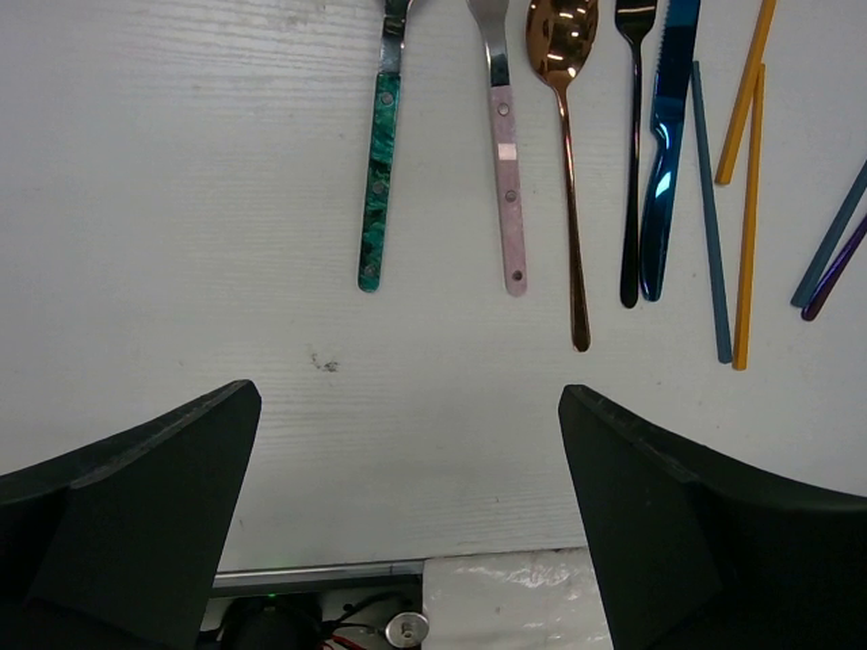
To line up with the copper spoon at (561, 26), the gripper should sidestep right.
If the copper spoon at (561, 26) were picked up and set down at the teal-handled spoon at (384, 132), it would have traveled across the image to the left.
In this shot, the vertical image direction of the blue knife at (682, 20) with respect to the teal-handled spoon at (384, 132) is up.
